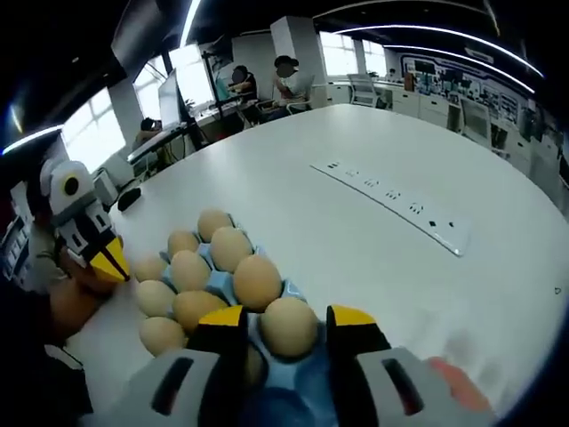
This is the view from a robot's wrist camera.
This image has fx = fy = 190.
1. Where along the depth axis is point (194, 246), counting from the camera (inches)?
7.3
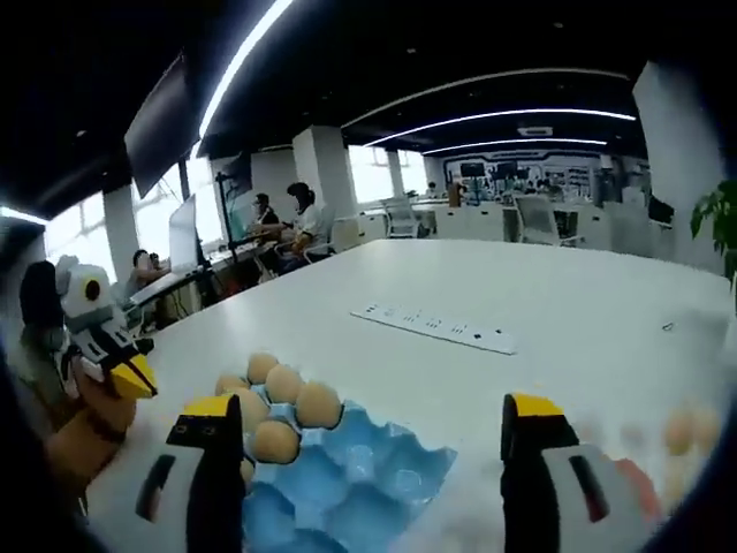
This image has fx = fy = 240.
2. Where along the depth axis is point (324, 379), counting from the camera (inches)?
10.8
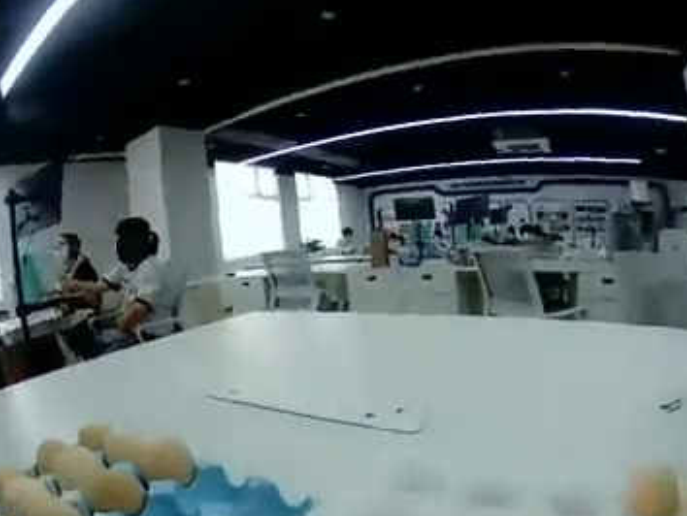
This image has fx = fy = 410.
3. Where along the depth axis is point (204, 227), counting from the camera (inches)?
178.2
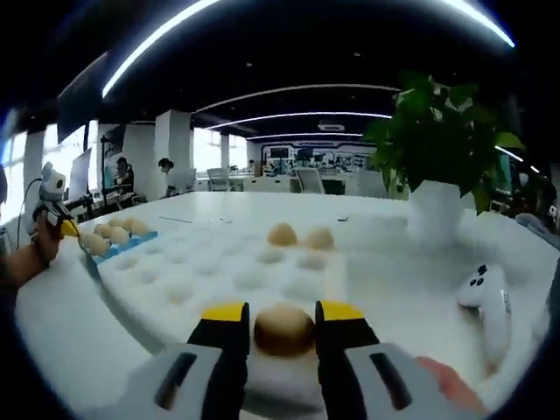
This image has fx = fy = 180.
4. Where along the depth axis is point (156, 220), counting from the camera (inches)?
19.2
